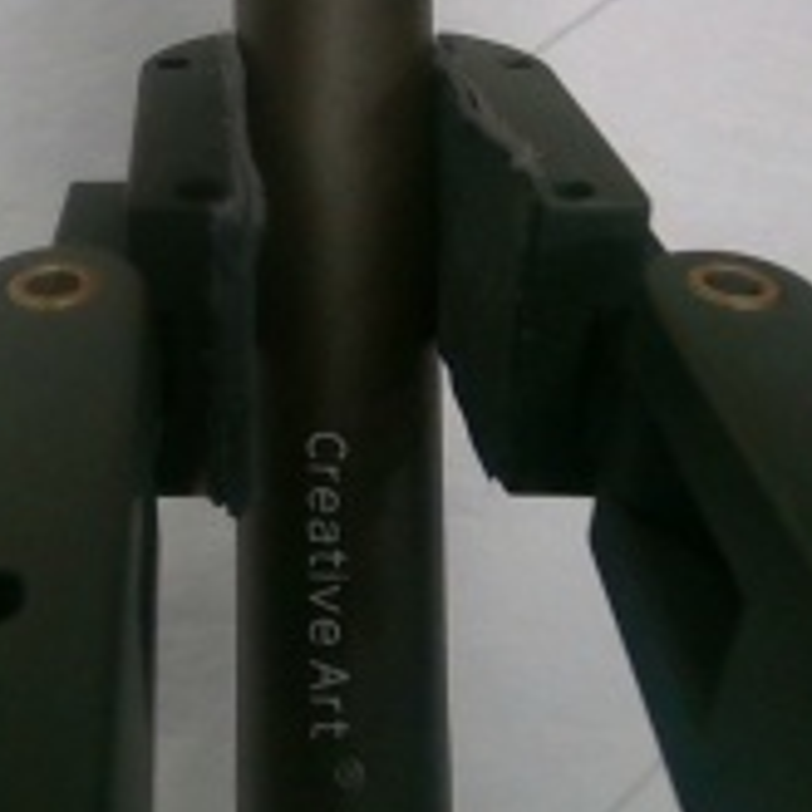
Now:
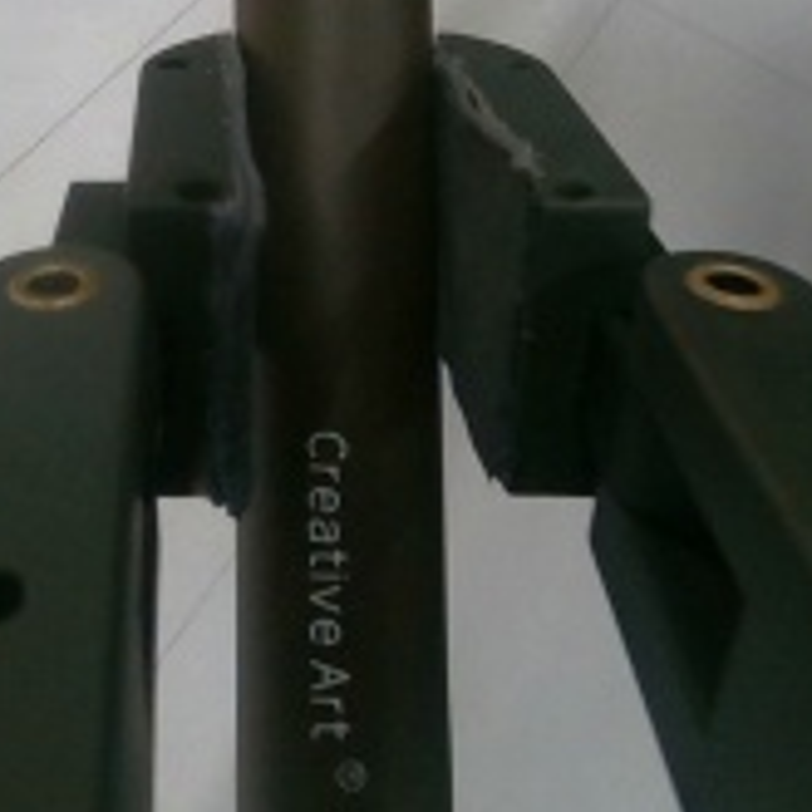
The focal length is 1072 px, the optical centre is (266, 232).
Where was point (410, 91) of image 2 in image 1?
on the gripper
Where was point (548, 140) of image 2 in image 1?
on the gripper
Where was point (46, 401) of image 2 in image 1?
on the gripper
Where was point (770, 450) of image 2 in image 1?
on the gripper
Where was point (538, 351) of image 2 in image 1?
on the gripper
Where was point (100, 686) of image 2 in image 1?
on the gripper
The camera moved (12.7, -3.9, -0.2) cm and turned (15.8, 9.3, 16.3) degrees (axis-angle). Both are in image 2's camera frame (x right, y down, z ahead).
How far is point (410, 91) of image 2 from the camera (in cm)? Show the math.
Same point in image 1: it moves with the camera, so can't triangulate
Depth by eye ≈ 9.8 cm
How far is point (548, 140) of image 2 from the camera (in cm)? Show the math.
Same point in image 1: it moves with the camera, so can't triangulate
Depth by eye ≈ 8.8 cm
